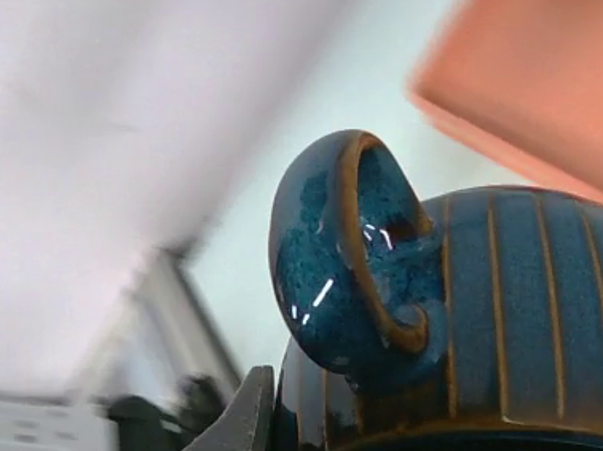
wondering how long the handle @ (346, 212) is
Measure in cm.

3.6 cm.

